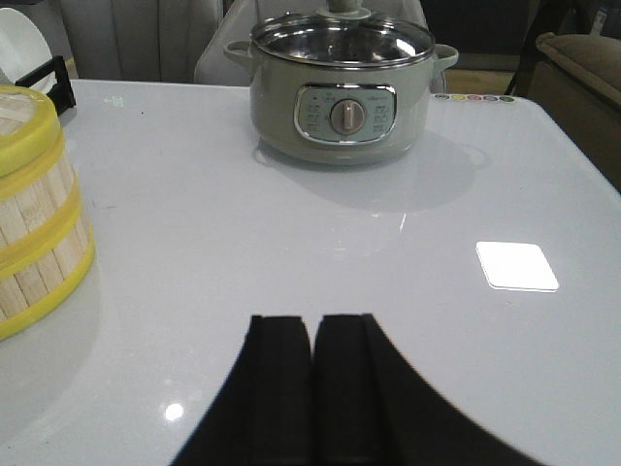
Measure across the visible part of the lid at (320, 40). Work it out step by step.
Physical size ≈ 23.2 cm
Edges: (253, 42), (434, 39)
Apparent size = √((434 - 253)² + (42 - 39)²) = 181 px
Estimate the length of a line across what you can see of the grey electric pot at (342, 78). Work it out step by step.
Physical size ≈ 24.7 cm
Edges: (251, 40), (424, 125)
Apparent size = √((424 - 251)² + (125 - 40)²) = 193 px
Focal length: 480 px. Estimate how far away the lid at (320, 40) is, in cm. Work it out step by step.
Distance from the camera = focal length · physical size / apparent size = 480 · 23.2 / 181 = 61.5 cm
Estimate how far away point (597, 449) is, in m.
0.329
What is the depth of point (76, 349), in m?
0.384
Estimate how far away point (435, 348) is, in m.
0.393
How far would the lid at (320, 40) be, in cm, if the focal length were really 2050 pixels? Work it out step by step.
Distance from the camera = focal length · physical size / apparent size = 2050 · 23.2 / 181 = 262.8 cm
